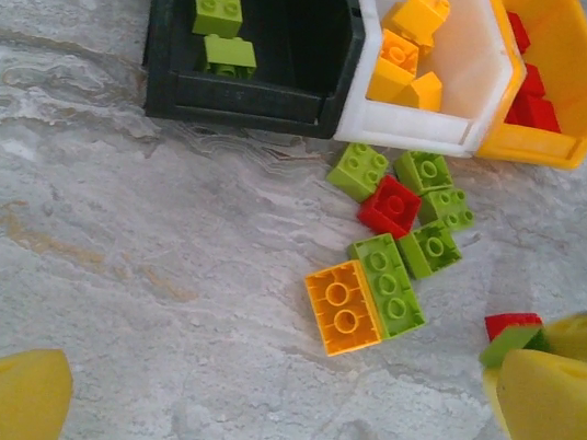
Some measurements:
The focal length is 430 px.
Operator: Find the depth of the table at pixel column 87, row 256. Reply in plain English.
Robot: The camera is 8.8 in from the table at pixel column 87, row 256.
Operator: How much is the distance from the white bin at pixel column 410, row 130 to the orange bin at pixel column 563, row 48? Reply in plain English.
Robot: That's roughly 8.0 in.
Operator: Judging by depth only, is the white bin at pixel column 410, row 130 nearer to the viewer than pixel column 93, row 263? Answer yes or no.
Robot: no
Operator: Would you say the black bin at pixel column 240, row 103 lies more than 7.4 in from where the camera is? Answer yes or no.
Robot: yes
